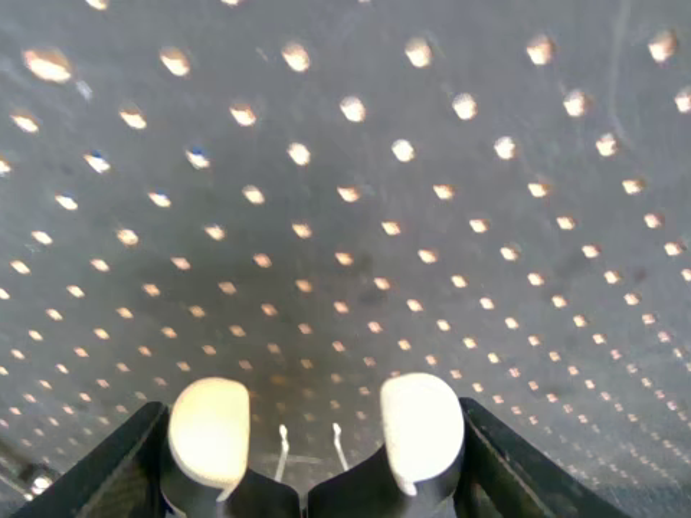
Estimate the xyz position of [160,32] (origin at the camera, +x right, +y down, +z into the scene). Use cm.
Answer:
(-4.4, -5.4, 10.7)

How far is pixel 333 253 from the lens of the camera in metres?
0.157

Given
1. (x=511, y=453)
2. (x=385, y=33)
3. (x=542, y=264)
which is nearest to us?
(x=511, y=453)

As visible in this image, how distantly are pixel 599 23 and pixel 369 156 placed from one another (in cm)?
6.1

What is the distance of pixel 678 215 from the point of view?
15.4cm

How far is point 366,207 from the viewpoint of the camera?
0.145 meters

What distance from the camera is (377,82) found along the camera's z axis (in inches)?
4.70

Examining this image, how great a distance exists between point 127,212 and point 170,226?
1.4 centimetres

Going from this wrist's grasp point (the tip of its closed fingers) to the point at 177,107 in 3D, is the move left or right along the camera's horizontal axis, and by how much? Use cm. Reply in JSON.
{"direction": "left", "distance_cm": 3.5}

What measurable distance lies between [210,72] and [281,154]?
0.094 feet

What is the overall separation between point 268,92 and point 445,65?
45 mm

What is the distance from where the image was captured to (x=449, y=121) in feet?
0.419

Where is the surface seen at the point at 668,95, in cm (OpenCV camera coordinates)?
(8.2, -4.2, 12.8)

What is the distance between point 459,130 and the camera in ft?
0.425

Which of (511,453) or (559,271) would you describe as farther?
(559,271)

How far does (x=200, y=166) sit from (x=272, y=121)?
26 mm

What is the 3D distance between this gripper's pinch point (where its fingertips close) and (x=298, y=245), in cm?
7.1

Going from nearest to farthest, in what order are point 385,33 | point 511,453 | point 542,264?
point 511,453, point 385,33, point 542,264

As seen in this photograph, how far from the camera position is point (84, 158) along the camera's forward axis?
0.128 m

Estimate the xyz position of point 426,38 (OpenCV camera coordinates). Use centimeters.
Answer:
(1.9, -5.2, 11.3)

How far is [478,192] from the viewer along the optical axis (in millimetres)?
143

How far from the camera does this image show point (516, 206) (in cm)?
14.8

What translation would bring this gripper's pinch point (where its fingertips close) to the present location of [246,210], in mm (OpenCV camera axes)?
(-21, -51, 47)

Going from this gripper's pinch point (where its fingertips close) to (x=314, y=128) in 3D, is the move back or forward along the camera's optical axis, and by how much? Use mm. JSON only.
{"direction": "forward", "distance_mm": 31}

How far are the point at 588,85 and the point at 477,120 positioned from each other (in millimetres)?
27

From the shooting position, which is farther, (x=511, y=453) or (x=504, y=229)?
(x=504, y=229)

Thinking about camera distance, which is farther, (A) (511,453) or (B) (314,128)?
(B) (314,128)
